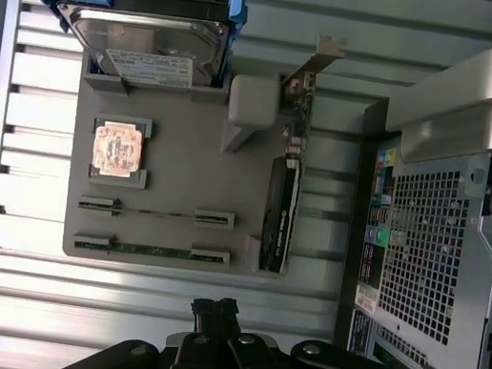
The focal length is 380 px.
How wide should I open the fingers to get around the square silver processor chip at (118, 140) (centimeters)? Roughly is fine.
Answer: about 4 cm
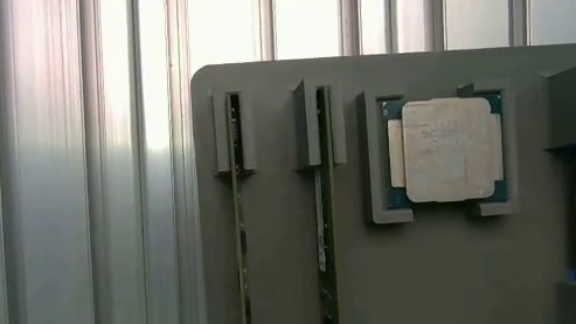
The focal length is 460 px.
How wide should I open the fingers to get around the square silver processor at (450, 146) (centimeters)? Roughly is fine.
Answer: about 5 cm
